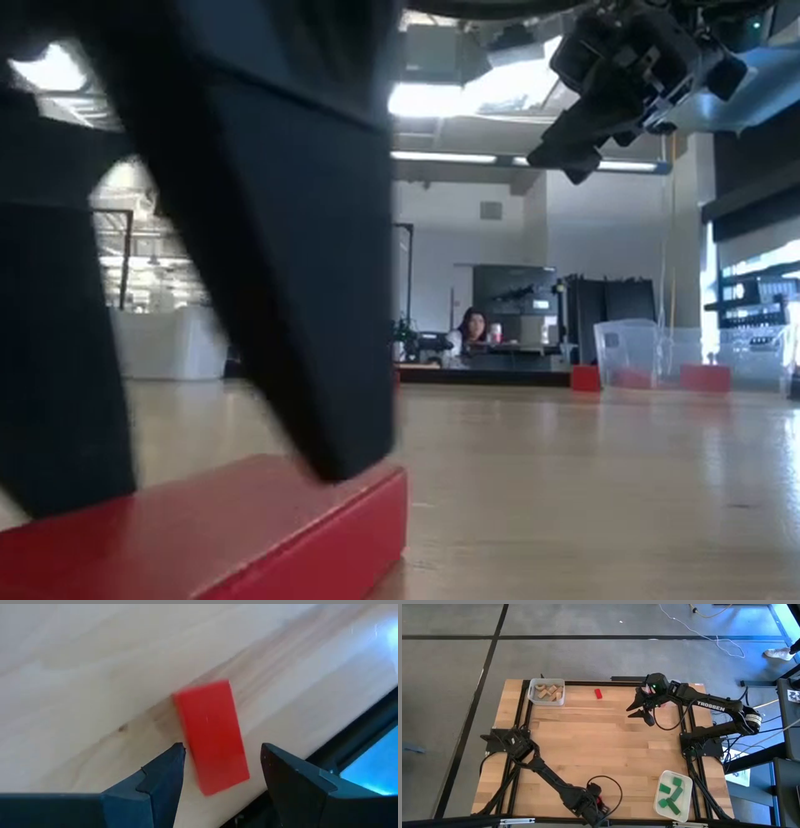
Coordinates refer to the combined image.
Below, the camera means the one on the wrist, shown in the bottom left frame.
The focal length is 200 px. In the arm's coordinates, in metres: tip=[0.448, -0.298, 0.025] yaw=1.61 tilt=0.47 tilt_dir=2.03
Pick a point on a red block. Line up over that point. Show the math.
Red block: pixel (211, 744)
Going straight down, the gripper lands at: (217, 752)
Error right in the image ≈ -0.003 m
Error up in the image ≈ 0.005 m
Image right, in the arm's axes = (cos(yaw), sin(yaw)) = (cos(1.61), sin(1.61)) = (-0.039, 0.999)
Image up, in the arm's axes = (-sin(yaw), cos(yaw)) = (-0.999, -0.039)
Move = error right × image right + error up × image up = -0.003 × (-0.039, 0.999) + 0.005 × (-0.999, -0.039) = (-0.005, -0.003) m
New position = tip + move = (0.448, -0.298) + (-0.005, -0.003) = (0.443, -0.301) m
Length of the move = √((-0.005)² + (-0.003)²) = 0.006 m
Lined up to begin with (within 0.02 m)? 0.006 < 0.02, so yes
